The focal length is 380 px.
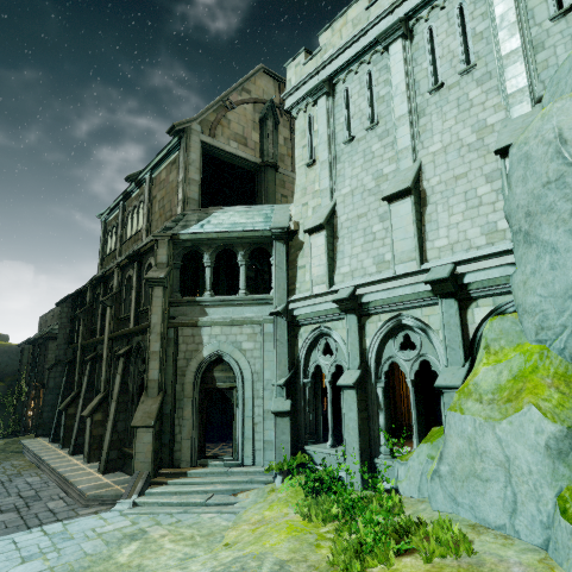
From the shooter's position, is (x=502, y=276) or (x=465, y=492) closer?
(x=465, y=492)

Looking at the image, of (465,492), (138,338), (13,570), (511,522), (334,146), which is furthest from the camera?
(138,338)

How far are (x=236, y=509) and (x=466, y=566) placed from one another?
7.38 metres

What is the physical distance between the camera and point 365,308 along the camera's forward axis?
1138cm

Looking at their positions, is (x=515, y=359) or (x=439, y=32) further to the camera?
(x=439, y=32)

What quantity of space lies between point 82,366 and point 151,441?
11.0 m

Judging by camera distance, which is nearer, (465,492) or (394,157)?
(465,492)

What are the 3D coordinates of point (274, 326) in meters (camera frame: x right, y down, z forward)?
(-0.38, 1.48, 13.90)

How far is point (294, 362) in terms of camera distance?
13.8 m

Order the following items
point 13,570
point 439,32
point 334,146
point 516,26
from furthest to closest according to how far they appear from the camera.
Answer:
1. point 334,146
2. point 439,32
3. point 516,26
4. point 13,570

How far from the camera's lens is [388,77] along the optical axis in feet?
41.2

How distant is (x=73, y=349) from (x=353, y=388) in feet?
64.5

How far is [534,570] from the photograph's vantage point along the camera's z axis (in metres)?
5.05

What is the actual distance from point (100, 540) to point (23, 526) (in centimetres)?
293

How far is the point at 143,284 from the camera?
1678 cm

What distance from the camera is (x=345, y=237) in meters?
12.8

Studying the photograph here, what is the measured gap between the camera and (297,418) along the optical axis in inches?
526

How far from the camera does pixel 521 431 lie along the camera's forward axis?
6.02 m

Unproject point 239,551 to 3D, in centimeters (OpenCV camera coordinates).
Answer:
(-87, 514, 738)

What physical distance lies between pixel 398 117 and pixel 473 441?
31.1 feet

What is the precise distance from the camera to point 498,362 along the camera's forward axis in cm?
737

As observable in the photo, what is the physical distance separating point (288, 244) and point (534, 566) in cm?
1210

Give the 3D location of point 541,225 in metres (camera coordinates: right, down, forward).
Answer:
(4.90, -1.16, 6.97)
